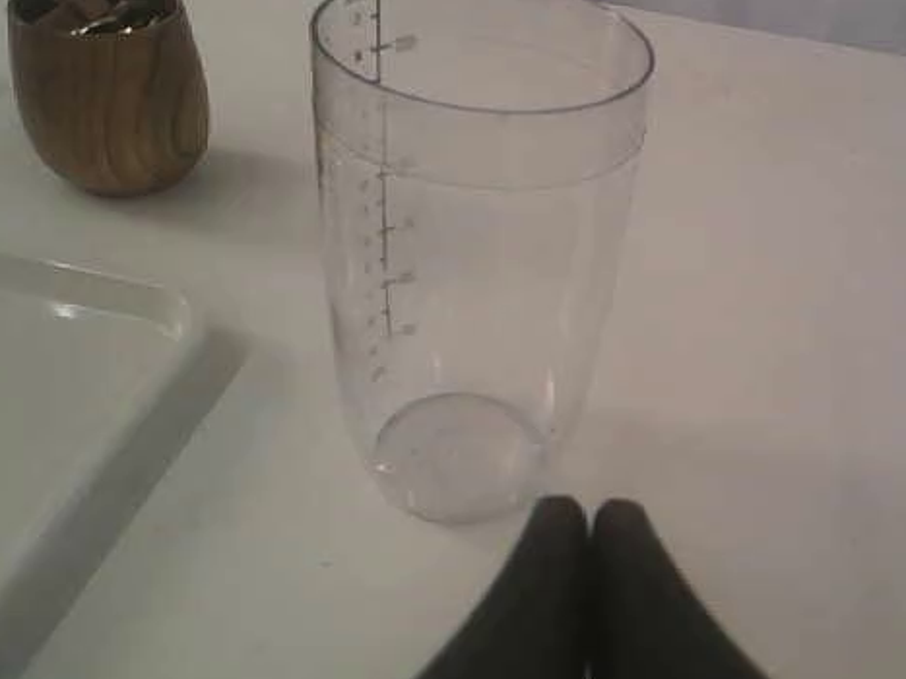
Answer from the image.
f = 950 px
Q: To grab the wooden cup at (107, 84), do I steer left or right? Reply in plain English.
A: In the photo, the wooden cup at (107, 84) is found to the left of the gripper.
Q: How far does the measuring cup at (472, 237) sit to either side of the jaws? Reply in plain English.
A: To be in line with the measuring cup at (472, 237), the fingertips should slide 3 cm to the left.
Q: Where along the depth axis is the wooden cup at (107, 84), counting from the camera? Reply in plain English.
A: The distance between the camera and the wooden cup at (107, 84) comes out to 39 cm.
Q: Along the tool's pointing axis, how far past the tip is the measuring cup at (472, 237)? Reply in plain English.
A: In the pointing direction, the distance still to close between the jaws and the measuring cup at (472, 237) is 13 cm.
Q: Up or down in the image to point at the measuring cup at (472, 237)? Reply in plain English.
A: Per the wrist feed, pointing the jaws at the measuring cup at (472, 237) needs a move up.
